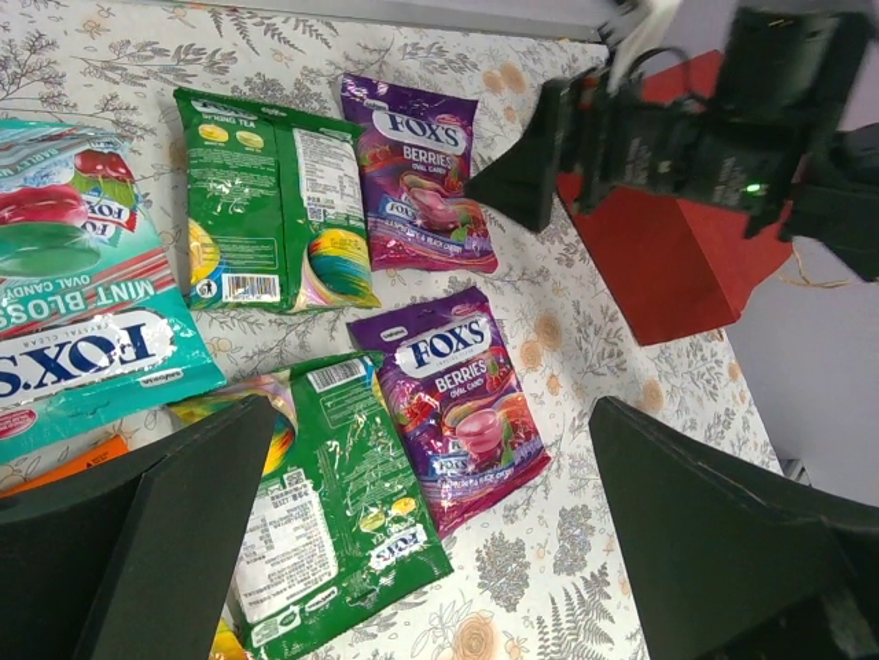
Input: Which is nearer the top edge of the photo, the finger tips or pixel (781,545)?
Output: the finger tips
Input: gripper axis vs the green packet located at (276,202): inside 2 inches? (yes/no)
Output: no
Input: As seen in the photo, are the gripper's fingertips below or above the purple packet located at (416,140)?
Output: below
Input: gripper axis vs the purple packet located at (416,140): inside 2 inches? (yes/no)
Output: no
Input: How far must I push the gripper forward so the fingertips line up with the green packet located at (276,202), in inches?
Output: 8.7
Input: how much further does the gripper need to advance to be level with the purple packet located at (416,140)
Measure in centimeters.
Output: 34.5
